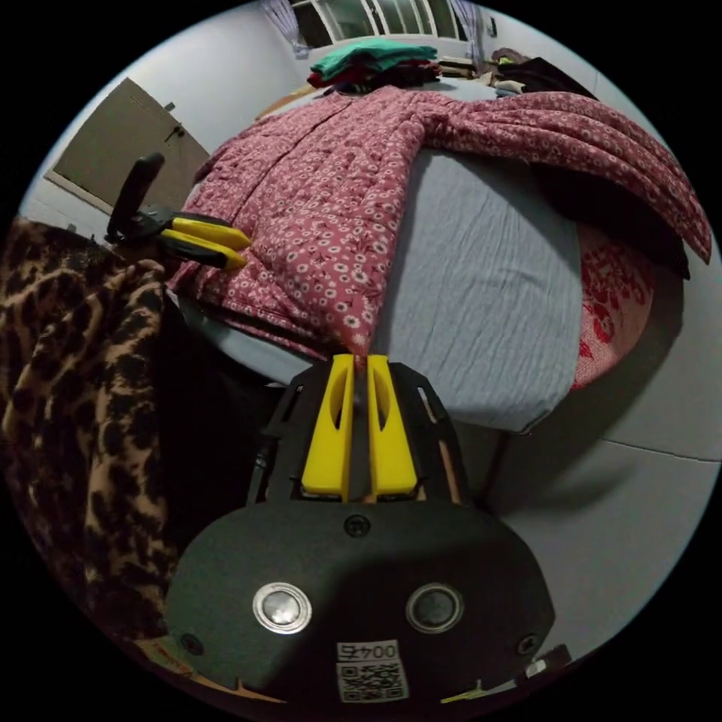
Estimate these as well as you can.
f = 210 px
The z-distance from the camera to the surface at (296, 247) is 17.6cm.
Seen from the camera, the surface at (461, 297) lies at a depth of 18.3cm.
The estimated depth of the surface at (404, 341) from the camera is 19.1cm.
The estimated depth of the surface at (466, 298) from the camera is 18.2cm.
Between the surface at (404, 341) and the surface at (461, 297), the distance is 7.2cm.
